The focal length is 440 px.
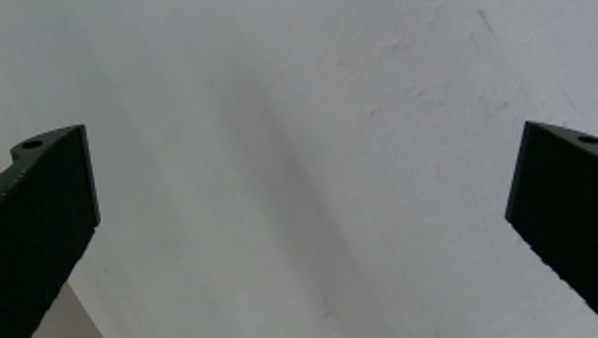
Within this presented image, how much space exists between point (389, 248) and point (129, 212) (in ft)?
0.406

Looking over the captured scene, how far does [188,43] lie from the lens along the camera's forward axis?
20.2 cm

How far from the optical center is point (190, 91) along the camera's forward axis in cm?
20.3

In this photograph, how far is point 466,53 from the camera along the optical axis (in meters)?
0.208

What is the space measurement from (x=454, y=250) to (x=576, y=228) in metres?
0.130

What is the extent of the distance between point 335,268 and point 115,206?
108 mm

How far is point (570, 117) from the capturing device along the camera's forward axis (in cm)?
21.2

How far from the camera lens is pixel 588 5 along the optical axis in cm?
21.0

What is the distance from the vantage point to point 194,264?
20.7 centimetres

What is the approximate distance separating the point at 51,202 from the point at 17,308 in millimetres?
19

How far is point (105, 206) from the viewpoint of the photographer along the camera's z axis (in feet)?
0.667

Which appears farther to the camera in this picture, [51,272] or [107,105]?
[107,105]

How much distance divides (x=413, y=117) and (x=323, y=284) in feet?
0.291

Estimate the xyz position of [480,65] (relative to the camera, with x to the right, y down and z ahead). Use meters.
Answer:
(0.084, -0.048, 0.209)

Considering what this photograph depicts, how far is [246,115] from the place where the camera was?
0.671 feet

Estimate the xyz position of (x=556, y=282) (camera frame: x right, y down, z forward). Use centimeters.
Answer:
(11.7, 5.2, 21.6)

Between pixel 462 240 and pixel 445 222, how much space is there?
0.44 inches

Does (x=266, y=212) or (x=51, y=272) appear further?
(x=266, y=212)

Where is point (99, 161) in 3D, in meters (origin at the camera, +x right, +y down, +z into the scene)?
(-0.096, -0.003, 0.202)

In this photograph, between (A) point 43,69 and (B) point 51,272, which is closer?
(B) point 51,272

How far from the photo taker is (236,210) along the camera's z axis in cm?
20.6
